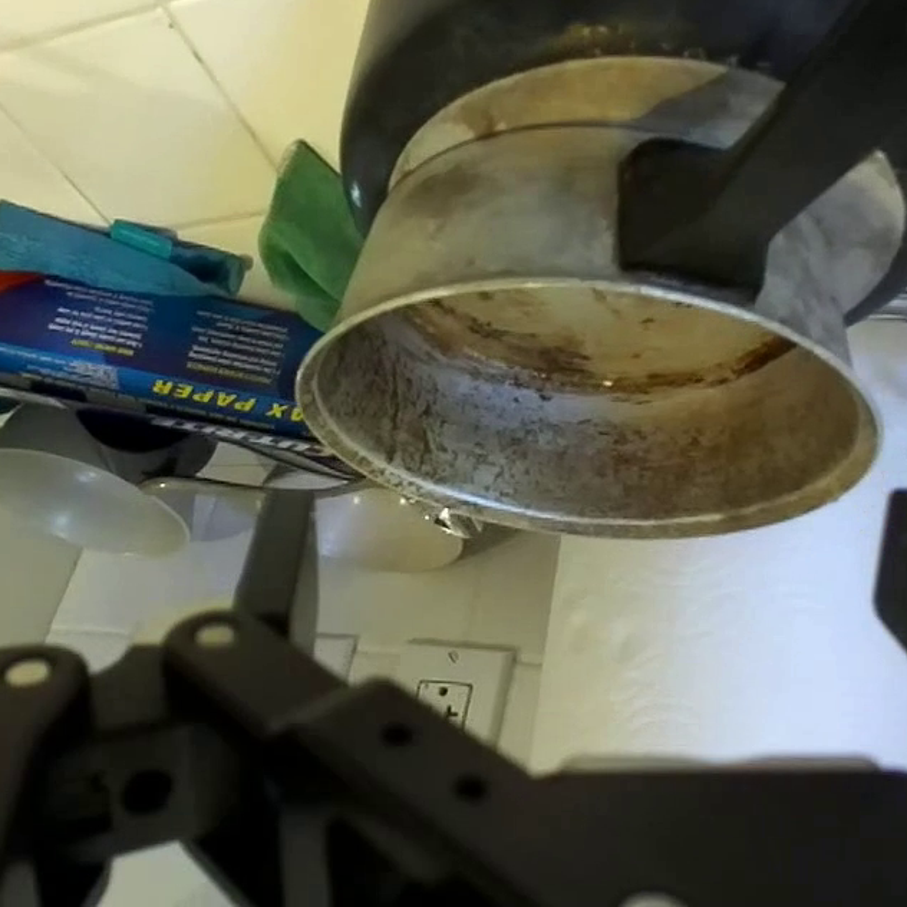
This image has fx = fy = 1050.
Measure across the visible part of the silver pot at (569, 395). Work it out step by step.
Actual size ≈ 11.9 cm
Edge pixels: (359, 265), (844, 322)
Size in pixels = √((844 - 359)² + (322 - 265)²) = 488 px
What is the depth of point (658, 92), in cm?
24.8
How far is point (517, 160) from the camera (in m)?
0.258
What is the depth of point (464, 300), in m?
0.340
